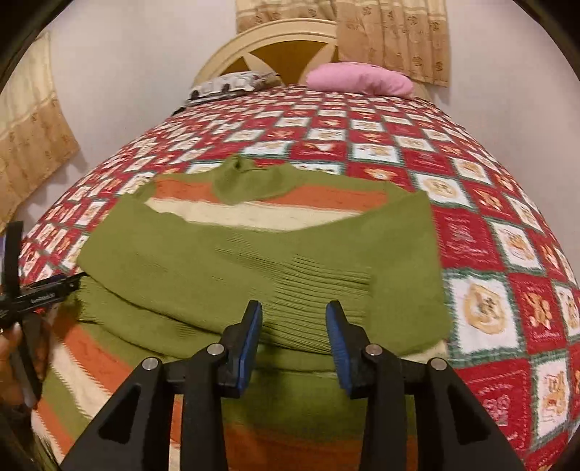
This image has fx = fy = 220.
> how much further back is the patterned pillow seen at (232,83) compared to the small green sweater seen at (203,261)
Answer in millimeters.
About 874 mm
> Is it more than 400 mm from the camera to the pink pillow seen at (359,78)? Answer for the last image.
Yes
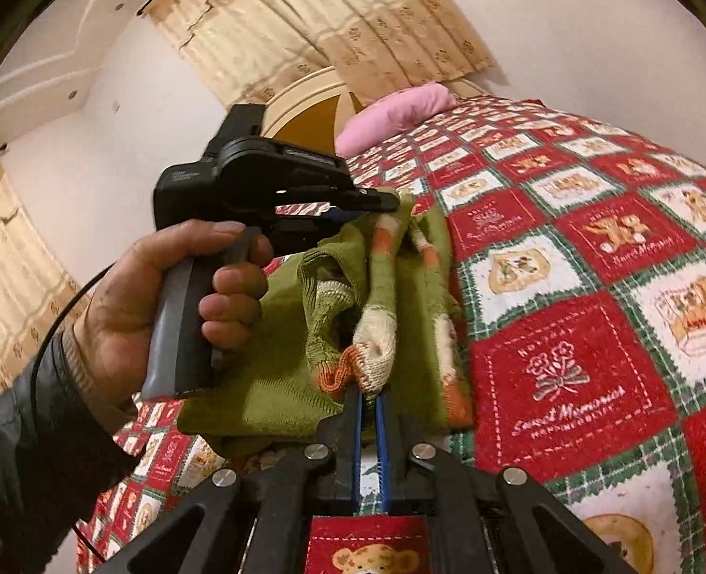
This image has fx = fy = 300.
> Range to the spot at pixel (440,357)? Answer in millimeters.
About 138 mm
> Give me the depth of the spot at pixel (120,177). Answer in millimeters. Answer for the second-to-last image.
About 418 mm
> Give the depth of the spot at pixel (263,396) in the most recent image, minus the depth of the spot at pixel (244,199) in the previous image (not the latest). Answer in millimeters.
-104 mm
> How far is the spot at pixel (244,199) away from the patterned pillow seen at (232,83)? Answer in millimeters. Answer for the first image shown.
About 1282 mm
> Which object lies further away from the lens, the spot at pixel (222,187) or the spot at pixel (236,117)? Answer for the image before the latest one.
The spot at pixel (236,117)
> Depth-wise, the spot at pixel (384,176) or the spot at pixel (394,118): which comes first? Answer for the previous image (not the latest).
The spot at pixel (384,176)
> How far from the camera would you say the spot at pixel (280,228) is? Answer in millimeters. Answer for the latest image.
About 229 mm
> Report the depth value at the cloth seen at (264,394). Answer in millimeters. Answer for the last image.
About 157 mm
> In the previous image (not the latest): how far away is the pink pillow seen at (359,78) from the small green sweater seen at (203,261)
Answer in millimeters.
About 1103 mm
